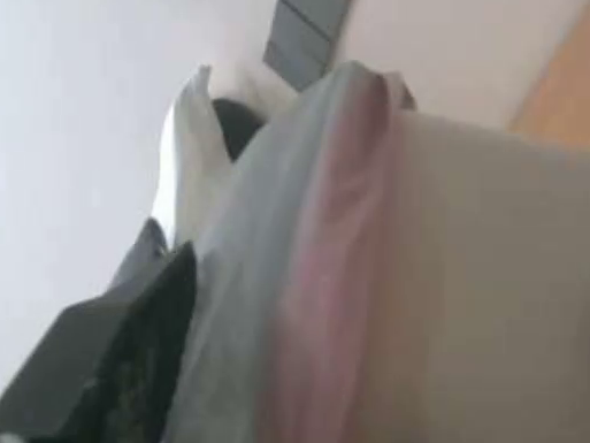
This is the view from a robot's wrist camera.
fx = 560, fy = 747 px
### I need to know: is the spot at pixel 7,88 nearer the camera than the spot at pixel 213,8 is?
No

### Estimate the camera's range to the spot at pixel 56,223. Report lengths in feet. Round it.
About 4 feet

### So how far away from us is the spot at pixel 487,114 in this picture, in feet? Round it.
About 2 feet

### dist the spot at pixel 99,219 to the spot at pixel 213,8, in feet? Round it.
About 2 feet

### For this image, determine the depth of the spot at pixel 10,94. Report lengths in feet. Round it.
About 4 feet

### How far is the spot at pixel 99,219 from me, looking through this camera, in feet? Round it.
About 4 feet

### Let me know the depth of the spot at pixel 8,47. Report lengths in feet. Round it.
About 4 feet

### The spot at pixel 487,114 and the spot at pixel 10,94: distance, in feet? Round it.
About 3 feet

